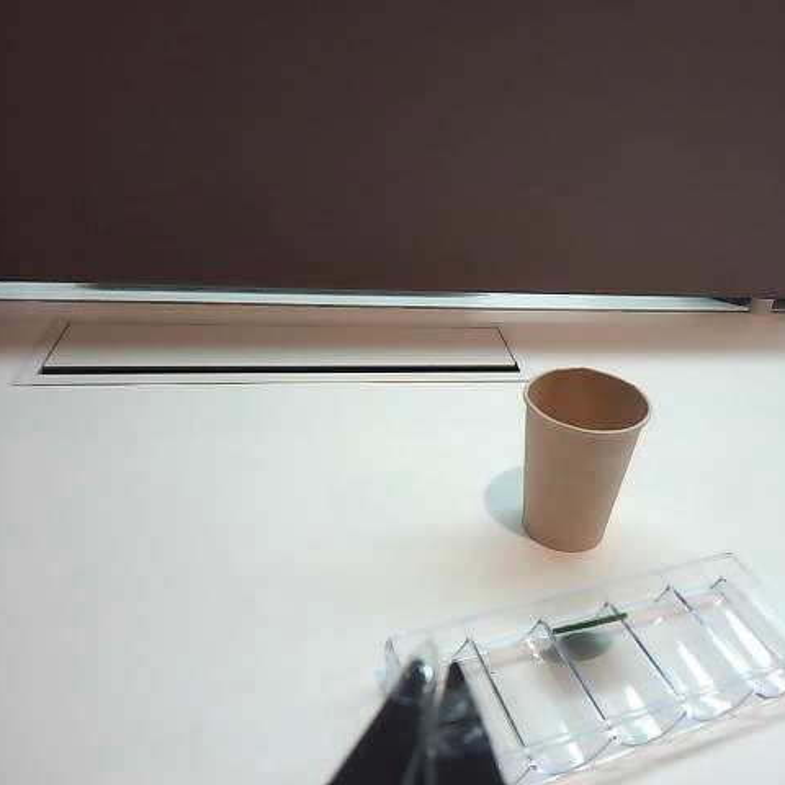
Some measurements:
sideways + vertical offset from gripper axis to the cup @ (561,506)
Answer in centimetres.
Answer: 3.9 cm right; 18.1 cm down
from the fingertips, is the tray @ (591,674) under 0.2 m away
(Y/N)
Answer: N
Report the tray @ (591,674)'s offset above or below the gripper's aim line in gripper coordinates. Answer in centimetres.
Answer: 21.5 cm down
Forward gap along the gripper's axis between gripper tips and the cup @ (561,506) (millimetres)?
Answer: 275 mm
